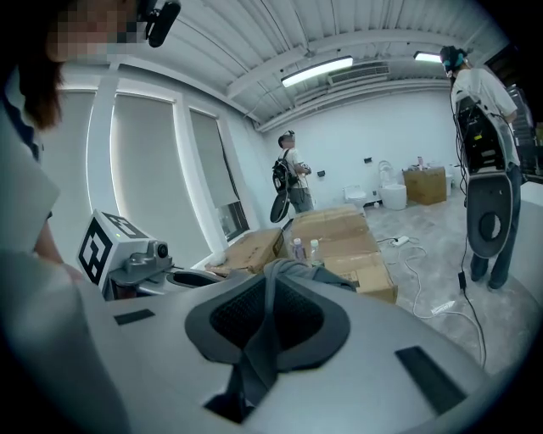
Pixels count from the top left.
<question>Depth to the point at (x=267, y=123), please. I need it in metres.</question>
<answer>2.698</answer>
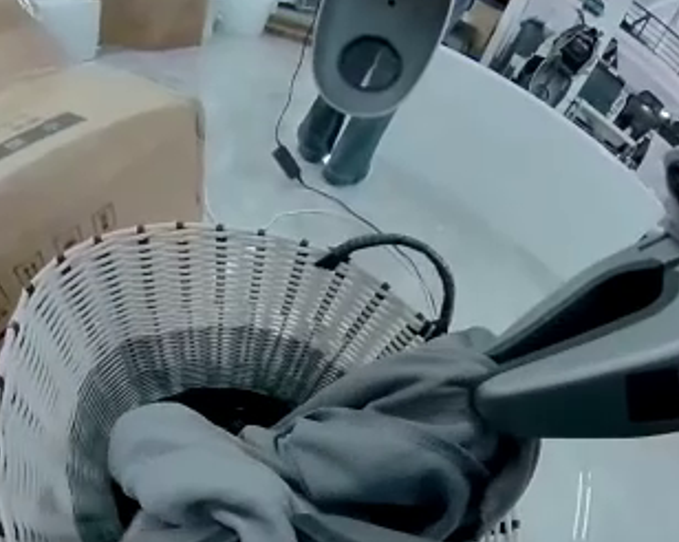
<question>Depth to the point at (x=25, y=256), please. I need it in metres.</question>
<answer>0.239</answer>
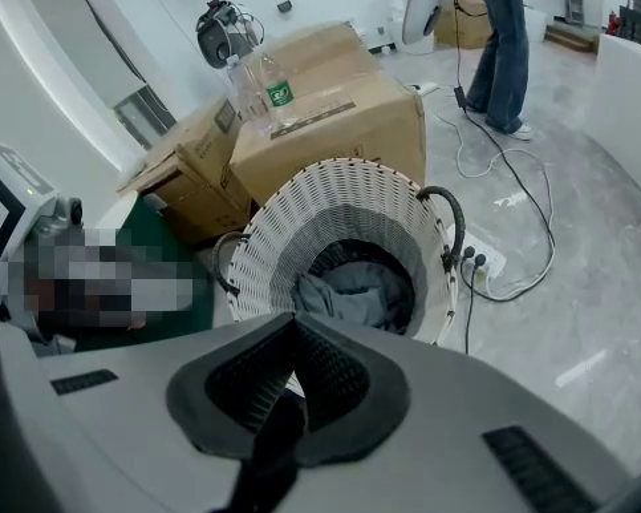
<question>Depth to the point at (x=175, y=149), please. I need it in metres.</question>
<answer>0.518</answer>
